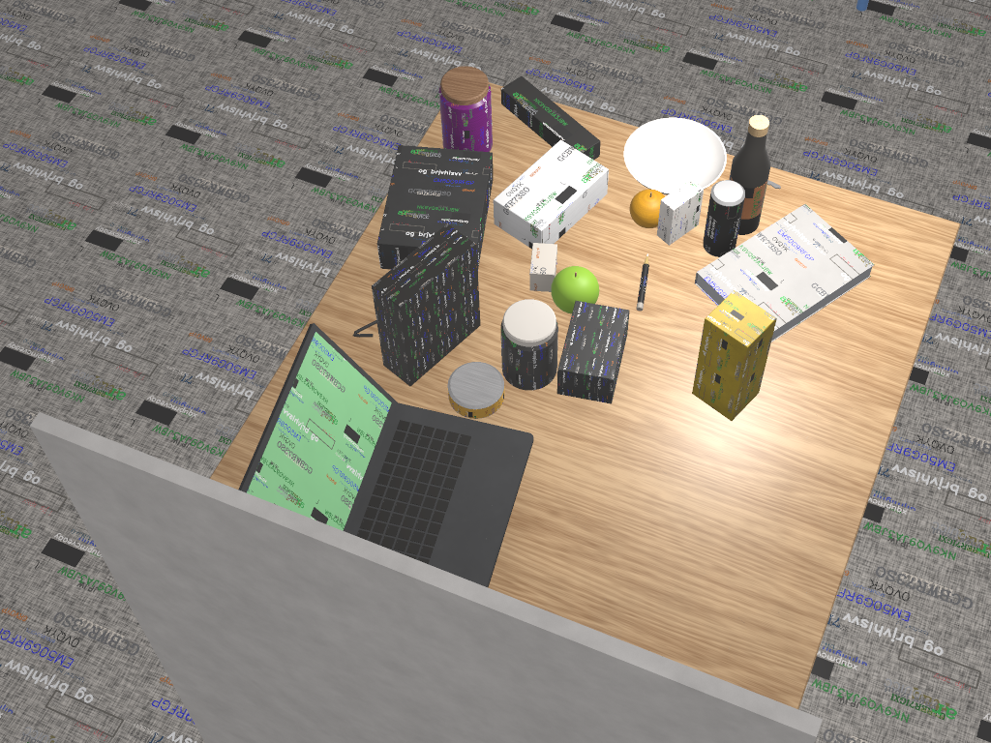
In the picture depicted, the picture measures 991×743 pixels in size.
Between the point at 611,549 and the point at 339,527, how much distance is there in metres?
0.39

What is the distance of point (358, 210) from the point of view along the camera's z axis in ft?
11.15

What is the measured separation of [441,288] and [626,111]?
5.322 ft

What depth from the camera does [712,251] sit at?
7.543 feet

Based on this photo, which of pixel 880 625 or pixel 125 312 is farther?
pixel 125 312

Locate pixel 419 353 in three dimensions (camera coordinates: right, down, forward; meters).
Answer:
(-0.114, -0.027, 2.143)

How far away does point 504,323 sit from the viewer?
2087 millimetres

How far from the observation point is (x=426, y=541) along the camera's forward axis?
2.02 m

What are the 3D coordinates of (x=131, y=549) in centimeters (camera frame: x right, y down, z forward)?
(-46.1, 22.5, 181.4)

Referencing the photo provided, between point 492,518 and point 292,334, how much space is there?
1275mm

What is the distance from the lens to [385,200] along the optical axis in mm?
2393

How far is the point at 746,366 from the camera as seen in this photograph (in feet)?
6.65

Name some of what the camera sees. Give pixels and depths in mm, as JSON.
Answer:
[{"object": "can", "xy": [476, 390], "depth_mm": 2137}, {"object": "bowl", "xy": [675, 154], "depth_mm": 2432}]

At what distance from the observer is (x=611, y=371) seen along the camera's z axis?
211.3 cm

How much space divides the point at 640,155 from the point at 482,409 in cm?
57.8

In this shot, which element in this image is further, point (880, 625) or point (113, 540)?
point (880, 625)

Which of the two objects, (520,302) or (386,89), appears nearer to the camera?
(520,302)

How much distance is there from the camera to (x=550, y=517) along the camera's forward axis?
2055mm
